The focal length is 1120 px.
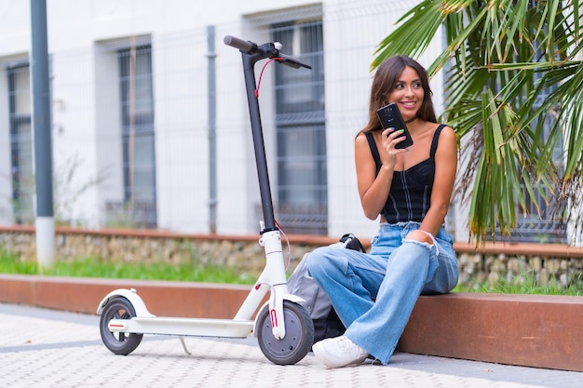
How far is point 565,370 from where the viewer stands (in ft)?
15.6

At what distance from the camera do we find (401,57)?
520 centimetres

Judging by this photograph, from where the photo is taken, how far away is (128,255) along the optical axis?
10812 mm

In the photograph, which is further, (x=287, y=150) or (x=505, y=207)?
(x=287, y=150)

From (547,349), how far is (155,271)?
488 centimetres

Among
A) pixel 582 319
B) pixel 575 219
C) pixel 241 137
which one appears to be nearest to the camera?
pixel 582 319

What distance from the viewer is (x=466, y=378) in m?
4.62

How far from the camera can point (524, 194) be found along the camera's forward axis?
6781 millimetres

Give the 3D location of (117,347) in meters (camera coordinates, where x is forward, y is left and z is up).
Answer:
(5.62, 0.87, -0.77)

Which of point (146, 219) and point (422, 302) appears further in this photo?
point (146, 219)

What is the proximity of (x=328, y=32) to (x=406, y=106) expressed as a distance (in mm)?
4469

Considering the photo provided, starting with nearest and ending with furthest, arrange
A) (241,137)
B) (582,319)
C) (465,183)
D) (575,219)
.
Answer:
(582,319)
(465,183)
(575,219)
(241,137)

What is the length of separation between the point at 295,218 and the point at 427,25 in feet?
15.3

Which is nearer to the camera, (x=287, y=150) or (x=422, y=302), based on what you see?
(x=422, y=302)

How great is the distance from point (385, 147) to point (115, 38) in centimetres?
880

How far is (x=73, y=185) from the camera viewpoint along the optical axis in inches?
519

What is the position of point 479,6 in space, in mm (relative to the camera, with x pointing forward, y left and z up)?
(6156, -1034, 1032)

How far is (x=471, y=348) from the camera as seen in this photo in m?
5.12

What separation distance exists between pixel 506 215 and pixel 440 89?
3.39 meters

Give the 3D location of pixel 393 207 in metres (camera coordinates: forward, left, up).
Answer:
(5.14, -0.47, -0.06)

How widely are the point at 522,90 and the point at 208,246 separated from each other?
3.94m

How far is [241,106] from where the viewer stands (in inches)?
429

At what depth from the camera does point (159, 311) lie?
7.39 meters
